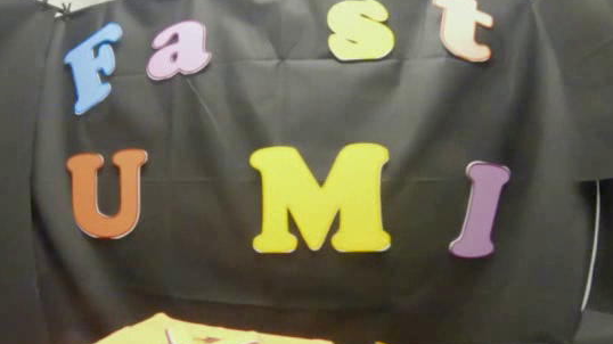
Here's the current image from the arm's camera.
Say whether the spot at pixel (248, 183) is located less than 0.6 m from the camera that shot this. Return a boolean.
false
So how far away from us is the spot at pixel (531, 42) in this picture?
I'd estimate 0.89 m.
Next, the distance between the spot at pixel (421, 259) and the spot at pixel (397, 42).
Roughly 0.69 m.
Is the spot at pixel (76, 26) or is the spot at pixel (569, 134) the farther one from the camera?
Looks like the spot at pixel (76, 26).
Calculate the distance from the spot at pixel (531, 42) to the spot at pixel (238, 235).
Around 1.10 m, point to point.
